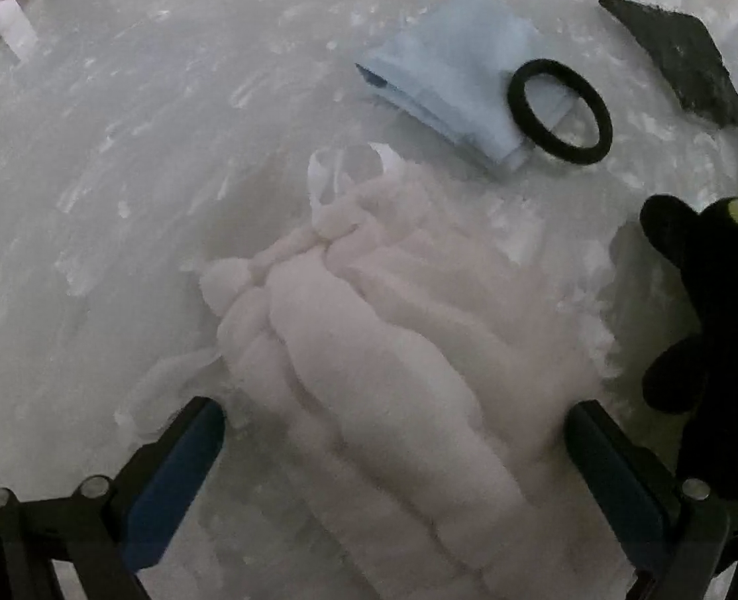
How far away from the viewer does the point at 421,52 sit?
Estimated at 12.5 centimeters.
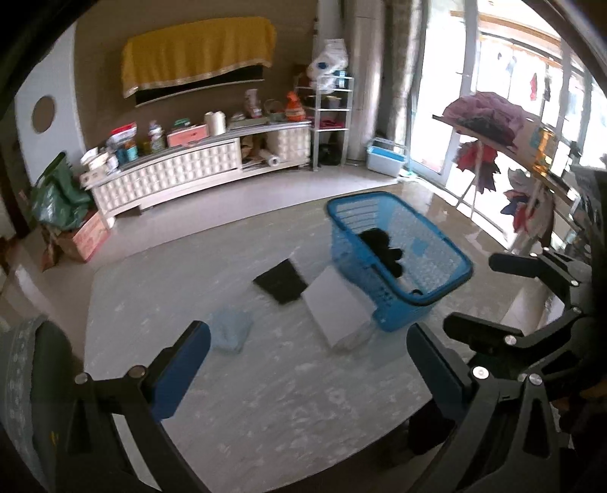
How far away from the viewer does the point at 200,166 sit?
Estimated at 137.2 centimeters.
